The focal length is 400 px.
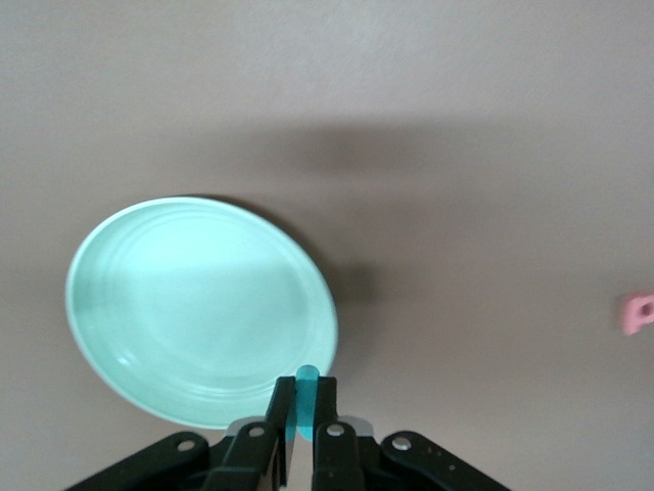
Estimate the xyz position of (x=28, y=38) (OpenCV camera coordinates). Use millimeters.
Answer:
(-187, -131, 244)

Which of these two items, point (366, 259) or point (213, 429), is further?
point (213, 429)

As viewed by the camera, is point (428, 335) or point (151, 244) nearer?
point (151, 244)

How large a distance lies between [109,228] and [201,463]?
0.21m

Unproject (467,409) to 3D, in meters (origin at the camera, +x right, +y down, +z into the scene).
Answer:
(0.120, 0.139, 0.344)

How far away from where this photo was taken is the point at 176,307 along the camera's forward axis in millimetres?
311

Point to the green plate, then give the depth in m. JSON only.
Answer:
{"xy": [193, 307], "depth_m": 0.310}

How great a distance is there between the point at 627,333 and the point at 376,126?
25.6 centimetres

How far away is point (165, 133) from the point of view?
264 millimetres

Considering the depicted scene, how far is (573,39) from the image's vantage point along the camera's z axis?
0.23 meters

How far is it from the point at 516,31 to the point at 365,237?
0.516ft

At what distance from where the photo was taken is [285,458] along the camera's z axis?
131 millimetres

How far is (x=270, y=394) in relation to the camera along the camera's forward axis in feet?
1.06

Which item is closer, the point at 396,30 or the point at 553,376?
the point at 396,30

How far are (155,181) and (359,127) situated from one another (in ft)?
0.48

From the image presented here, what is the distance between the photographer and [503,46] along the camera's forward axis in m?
0.24

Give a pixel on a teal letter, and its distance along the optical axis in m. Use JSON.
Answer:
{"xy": [305, 393], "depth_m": 0.159}

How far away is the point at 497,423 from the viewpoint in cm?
34.9

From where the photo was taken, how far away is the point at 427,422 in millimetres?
352
